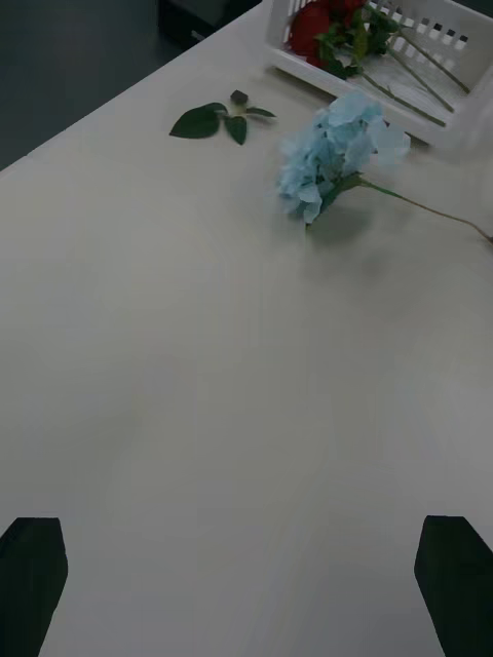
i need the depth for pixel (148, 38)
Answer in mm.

2182 mm.

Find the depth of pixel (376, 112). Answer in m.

0.451 m.

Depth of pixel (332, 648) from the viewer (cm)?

27.8 cm.

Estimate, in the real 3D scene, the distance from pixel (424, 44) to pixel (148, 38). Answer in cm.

199.7 cm.

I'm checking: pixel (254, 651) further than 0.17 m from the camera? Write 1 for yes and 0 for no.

1

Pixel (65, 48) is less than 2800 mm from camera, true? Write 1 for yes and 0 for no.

1

